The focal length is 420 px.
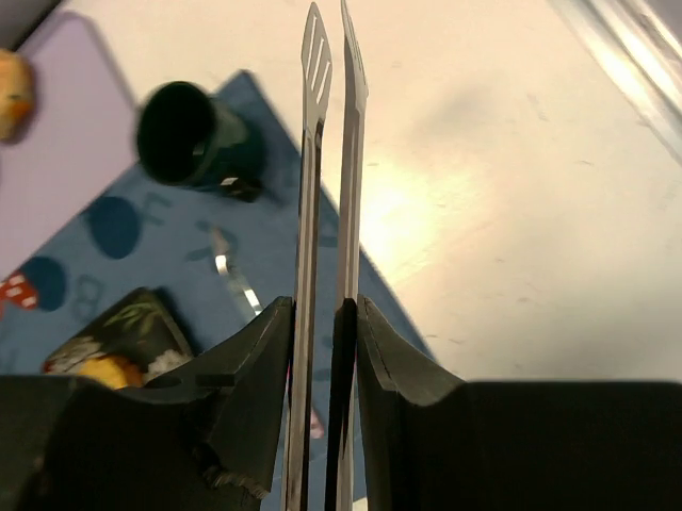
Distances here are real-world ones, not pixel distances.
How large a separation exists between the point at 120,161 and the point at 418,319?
1.223 feet

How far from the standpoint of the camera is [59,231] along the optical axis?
0.489 meters

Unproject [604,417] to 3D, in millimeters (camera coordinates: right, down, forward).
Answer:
(21, 12, 32)

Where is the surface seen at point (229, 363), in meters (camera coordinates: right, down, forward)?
(-0.023, 0.021, 0.087)

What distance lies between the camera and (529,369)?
1.107 feet

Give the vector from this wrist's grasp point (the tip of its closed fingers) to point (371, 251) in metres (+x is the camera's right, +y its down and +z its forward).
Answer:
(0.033, -0.026, 0.229)

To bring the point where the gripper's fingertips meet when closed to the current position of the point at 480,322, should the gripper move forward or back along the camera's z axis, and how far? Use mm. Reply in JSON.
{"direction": "forward", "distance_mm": 200}

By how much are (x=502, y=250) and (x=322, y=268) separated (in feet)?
0.519

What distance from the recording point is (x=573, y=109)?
32.8cm

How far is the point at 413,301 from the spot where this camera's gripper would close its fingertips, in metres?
0.229

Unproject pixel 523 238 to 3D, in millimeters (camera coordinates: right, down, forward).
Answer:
(149, -19, 339)

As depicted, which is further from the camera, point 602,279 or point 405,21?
point 405,21

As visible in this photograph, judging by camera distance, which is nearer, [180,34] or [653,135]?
[653,135]

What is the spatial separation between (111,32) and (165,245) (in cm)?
26.2

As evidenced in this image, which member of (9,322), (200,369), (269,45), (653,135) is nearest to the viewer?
(200,369)

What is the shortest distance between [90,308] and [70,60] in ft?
0.980

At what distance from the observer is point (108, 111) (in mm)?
477

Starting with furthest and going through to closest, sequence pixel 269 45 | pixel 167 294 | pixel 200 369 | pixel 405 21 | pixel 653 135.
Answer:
pixel 167 294, pixel 269 45, pixel 405 21, pixel 653 135, pixel 200 369

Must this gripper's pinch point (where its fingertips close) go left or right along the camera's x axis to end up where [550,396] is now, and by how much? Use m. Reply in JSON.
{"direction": "right", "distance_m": 0.023}

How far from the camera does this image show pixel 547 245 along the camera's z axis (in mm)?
334

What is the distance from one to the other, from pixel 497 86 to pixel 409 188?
110 millimetres

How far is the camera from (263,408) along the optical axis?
9.8cm

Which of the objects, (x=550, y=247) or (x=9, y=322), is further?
(x=9, y=322)

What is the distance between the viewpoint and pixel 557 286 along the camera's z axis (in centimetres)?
33.1

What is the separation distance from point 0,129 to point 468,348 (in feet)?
1.899

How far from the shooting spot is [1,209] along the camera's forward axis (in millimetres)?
533

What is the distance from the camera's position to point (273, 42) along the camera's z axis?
1.354 ft
